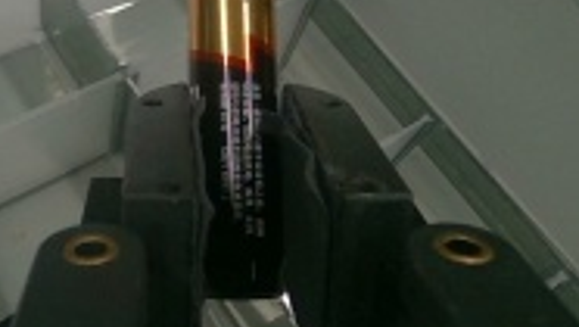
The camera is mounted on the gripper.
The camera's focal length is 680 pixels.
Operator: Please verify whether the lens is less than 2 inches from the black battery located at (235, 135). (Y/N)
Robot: N
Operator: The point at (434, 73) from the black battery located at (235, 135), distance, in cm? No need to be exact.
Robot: Measured point to point, the point at (434, 73) and the black battery located at (235, 135) are 16 centimeters apart.
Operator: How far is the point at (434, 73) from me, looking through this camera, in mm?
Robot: The estimated depth of the point at (434, 73) from the camera is 235 millimeters.
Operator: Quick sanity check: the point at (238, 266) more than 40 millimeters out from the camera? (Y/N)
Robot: Y
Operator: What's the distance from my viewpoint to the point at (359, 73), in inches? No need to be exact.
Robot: The z-distance from the camera to the point at (359, 73) is 8 inches.
